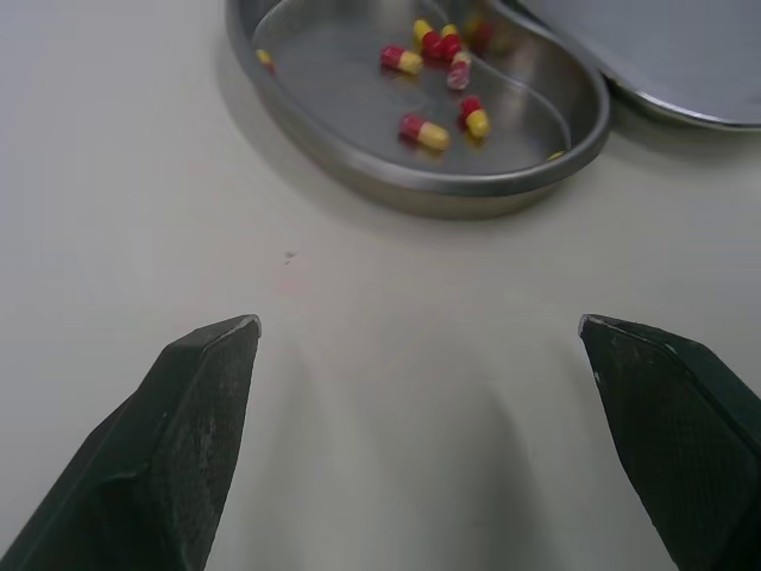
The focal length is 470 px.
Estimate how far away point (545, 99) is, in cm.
18.6
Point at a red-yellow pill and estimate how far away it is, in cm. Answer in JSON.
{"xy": [473, 115], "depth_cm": 17.6}
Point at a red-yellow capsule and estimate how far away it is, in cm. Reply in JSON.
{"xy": [423, 131], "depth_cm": 17.0}
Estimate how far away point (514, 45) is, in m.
0.193
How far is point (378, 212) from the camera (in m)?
0.154
